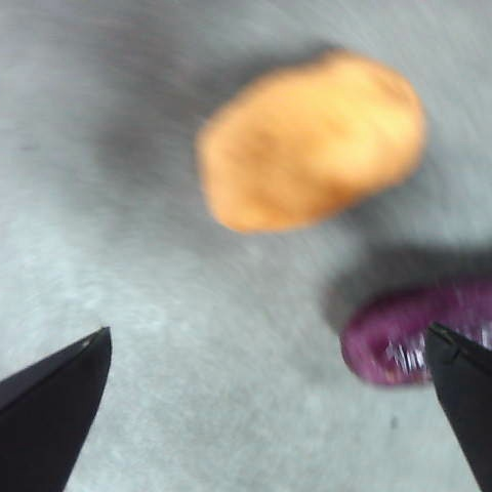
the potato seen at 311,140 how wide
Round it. Approx. 6 cm.
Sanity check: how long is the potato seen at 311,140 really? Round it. Approx. 9 cm.
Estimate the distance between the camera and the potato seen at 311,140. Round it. Approx. 17 cm.
